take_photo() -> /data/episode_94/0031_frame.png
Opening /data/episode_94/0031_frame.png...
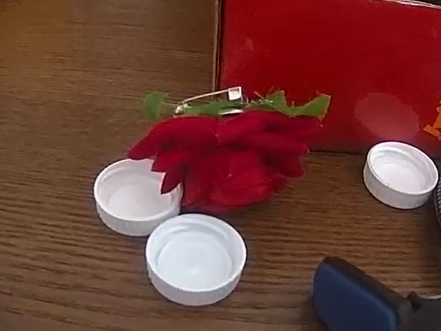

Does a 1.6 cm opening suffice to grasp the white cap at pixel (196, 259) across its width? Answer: No
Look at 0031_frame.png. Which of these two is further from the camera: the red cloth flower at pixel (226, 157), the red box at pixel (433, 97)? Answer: The red box is the more distant one.
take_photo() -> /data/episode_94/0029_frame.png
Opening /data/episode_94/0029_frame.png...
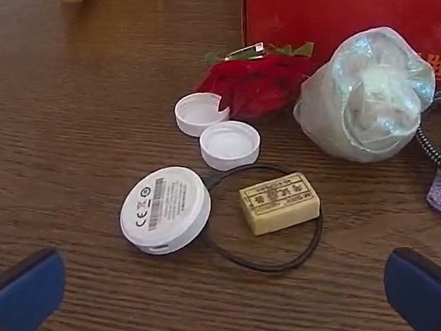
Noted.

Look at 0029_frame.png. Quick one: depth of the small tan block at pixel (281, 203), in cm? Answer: Depth: 21.7 cm.
